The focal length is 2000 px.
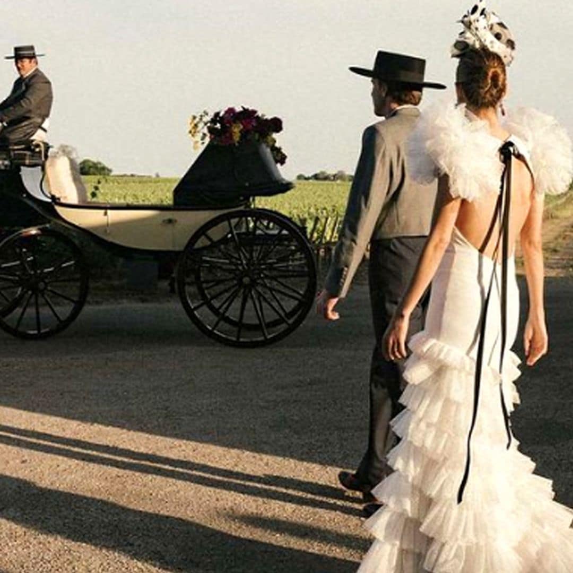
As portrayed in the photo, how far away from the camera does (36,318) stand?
15967 mm

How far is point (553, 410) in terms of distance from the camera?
1223cm

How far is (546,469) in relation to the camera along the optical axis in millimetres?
10064

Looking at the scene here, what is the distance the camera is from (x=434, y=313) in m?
6.76

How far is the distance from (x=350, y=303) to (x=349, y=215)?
1173cm

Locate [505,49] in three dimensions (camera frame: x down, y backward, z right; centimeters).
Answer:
(-78, -659, 72)

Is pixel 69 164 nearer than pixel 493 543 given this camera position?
No

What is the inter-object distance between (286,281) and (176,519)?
13.3 metres

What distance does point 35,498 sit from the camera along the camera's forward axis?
30.6 feet

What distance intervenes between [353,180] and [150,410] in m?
4.02

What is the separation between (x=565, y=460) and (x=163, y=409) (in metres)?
2.87

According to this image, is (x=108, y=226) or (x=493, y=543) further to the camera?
(x=108, y=226)

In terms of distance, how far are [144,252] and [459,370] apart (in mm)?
9496

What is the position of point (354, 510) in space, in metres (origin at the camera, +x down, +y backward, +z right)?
(1.01, -9.01, 0.31)

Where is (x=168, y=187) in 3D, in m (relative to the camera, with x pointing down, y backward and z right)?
(-2.45, -49.43, -2.92)

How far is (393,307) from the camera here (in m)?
8.88

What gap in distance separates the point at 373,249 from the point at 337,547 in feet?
4.79

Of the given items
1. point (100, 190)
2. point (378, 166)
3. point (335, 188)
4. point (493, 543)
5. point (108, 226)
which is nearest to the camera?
point (493, 543)

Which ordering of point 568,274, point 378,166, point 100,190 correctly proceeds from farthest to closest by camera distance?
point 100,190, point 568,274, point 378,166

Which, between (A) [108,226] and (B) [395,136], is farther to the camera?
(A) [108,226]

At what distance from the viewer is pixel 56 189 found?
628 inches

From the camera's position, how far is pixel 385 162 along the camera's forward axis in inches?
335

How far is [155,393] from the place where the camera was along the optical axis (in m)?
12.9
